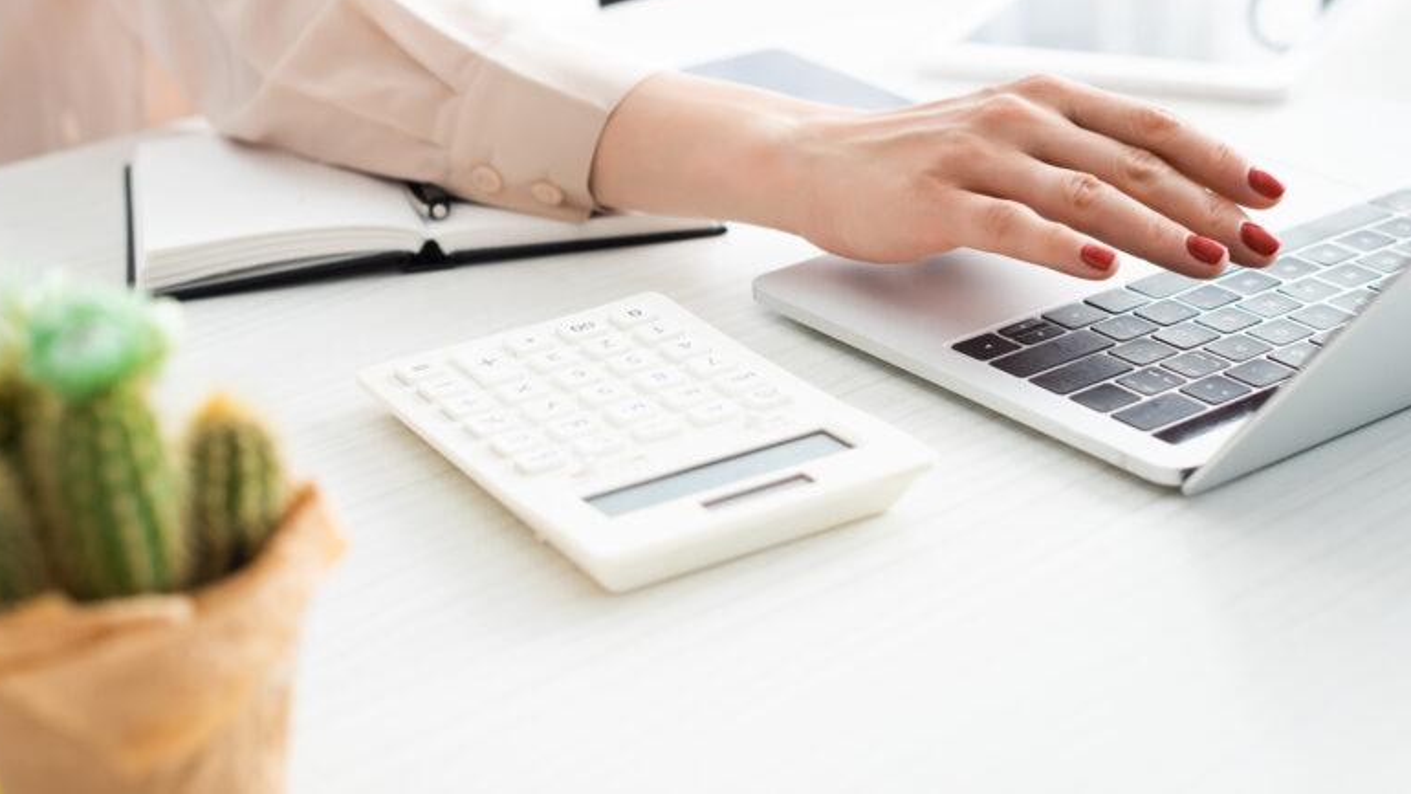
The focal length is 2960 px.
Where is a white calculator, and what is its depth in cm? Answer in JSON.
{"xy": [649, 442], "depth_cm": 85.4}
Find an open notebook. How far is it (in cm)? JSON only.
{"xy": [325, 224], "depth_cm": 100.9}
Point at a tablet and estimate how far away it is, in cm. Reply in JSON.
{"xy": [1166, 17], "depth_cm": 122.0}
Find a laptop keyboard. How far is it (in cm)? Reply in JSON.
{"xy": [1228, 319], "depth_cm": 92.8}
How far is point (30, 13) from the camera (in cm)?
125.3
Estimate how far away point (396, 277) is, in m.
1.01
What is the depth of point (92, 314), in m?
0.63
